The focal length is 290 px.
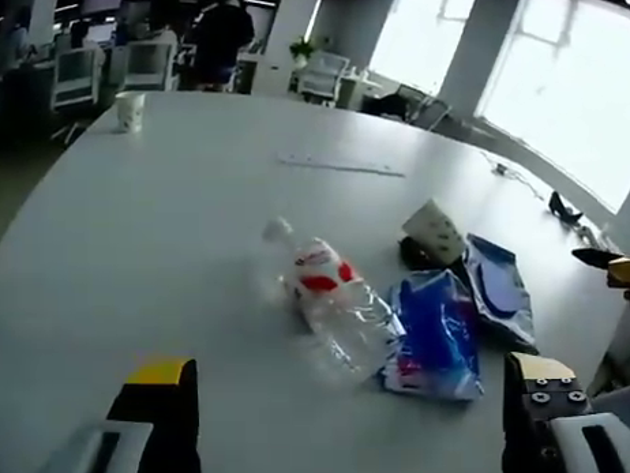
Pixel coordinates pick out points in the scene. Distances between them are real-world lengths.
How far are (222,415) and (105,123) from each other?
0.691 metres

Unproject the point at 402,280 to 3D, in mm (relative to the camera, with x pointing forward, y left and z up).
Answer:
(334, -105, -53)

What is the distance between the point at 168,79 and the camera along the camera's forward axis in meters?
1.945

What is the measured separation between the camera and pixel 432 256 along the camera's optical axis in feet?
1.154

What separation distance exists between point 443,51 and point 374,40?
1.472m

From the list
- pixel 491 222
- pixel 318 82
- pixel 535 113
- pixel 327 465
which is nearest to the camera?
pixel 327 465

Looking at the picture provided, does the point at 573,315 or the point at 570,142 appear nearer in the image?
the point at 573,315

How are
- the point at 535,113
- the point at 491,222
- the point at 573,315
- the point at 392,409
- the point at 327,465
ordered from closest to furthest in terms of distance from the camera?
1. the point at 327,465
2. the point at 392,409
3. the point at 573,315
4. the point at 491,222
5. the point at 535,113

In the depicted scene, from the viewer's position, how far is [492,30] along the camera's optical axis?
2.007 meters

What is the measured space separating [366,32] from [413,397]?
5.151 meters

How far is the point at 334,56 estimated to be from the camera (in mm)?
2831

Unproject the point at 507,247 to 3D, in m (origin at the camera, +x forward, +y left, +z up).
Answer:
(0.490, -0.388, -0.022)

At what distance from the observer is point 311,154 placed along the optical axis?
587 millimetres

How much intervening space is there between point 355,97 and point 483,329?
3.311 meters

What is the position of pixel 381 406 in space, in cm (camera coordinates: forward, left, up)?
(19.8, -5.0, -13.7)

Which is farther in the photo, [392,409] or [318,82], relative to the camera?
[318,82]

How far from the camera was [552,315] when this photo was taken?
13.49 inches

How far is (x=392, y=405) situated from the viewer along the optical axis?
0.656ft

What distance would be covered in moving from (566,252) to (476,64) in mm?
2733

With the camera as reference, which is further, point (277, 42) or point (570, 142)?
point (277, 42)

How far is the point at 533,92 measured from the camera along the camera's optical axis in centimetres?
181.6

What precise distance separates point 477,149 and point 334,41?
462.1 centimetres

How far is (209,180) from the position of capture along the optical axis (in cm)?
41.2
